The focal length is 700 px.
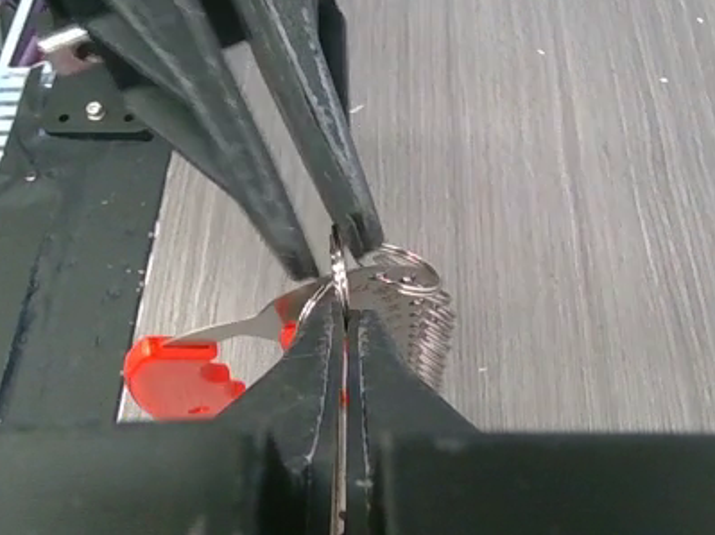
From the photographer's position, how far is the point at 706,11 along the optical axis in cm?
42.4

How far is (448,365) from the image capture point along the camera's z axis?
0.337m

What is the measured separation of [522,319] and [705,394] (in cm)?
8.9

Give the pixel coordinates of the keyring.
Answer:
(400, 271)

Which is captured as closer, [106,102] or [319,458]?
[319,458]

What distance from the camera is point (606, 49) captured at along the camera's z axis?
41.6cm

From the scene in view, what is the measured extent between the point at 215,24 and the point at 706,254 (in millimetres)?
283

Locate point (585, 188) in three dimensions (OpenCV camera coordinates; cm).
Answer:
(12.3, -4.3, 37.5)

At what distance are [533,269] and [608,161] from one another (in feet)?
0.263

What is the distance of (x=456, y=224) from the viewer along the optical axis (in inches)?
14.59

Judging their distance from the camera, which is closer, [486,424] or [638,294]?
[486,424]

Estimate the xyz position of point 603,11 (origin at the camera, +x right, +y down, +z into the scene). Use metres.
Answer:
(0.153, -0.160, 0.429)

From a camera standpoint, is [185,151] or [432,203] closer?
[185,151]

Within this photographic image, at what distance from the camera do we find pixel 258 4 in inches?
5.14

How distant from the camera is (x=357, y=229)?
14.5cm

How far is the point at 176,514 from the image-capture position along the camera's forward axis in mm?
32

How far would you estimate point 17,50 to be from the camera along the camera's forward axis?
450mm

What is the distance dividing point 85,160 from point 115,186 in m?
0.028
